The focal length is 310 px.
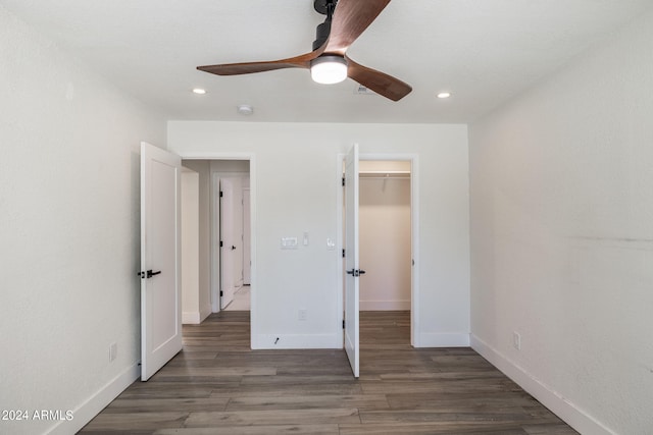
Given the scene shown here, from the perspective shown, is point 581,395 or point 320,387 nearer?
point 581,395

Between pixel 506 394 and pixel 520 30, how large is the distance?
2486 mm

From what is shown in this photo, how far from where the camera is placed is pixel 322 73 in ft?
4.57

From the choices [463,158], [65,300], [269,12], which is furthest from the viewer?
[463,158]

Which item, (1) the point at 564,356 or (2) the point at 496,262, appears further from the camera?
(2) the point at 496,262

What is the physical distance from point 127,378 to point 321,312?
175 centimetres

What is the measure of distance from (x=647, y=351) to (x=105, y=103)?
3621 millimetres

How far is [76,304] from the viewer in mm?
1964

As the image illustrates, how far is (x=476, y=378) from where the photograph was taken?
2.63 metres

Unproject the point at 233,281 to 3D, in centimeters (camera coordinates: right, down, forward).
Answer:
(-164, 113, 546)

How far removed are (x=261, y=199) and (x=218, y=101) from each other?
102 centimetres

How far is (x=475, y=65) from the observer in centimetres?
206

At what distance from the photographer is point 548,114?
2197 millimetres

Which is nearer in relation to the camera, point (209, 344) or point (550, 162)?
point (550, 162)

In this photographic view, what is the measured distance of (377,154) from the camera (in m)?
3.30

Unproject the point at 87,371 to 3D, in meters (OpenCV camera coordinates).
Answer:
(-1.58, 1.02, 2.05)

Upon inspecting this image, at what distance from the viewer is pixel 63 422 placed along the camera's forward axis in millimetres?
1844

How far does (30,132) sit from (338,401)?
2.53 metres

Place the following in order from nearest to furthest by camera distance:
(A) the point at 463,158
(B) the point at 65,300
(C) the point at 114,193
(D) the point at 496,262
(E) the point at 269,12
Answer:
(E) the point at 269,12 < (B) the point at 65,300 < (C) the point at 114,193 < (D) the point at 496,262 < (A) the point at 463,158

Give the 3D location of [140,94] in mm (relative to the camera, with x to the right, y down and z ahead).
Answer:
(-1513, -1003, 2531)

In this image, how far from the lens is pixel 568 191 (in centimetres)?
202

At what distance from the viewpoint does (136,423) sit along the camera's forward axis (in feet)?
6.72

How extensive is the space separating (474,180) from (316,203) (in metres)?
1.65
